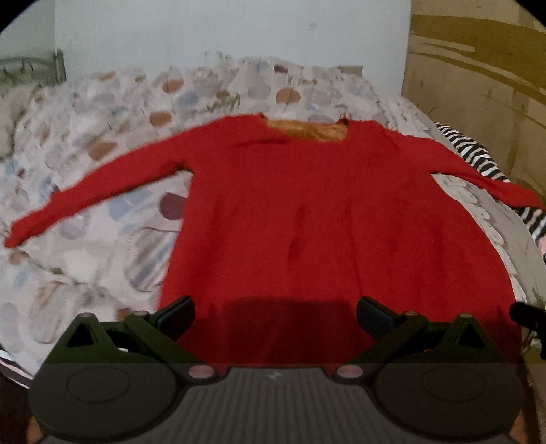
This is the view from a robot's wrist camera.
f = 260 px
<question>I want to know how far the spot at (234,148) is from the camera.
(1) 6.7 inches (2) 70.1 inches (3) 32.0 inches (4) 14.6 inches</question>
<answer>4</answer>
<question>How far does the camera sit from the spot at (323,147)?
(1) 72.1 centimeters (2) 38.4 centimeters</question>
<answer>2</answer>
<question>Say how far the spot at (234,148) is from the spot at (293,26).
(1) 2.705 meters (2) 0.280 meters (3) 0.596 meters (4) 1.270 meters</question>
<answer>4</answer>
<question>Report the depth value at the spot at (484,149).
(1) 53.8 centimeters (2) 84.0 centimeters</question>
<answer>1</answer>
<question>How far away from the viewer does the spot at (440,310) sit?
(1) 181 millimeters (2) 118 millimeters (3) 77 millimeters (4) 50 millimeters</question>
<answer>1</answer>
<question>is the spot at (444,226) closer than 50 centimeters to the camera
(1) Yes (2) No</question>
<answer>1</answer>
